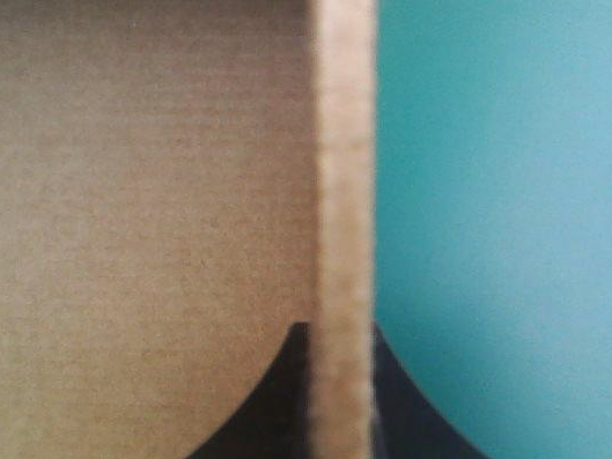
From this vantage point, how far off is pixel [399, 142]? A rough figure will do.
approx. 14 inches
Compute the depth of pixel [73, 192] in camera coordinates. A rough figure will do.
approx. 6 inches
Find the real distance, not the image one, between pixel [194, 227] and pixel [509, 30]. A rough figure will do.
approx. 11 inches
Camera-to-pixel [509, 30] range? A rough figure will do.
approx. 14 inches
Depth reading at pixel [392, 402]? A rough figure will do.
approx. 3 inches
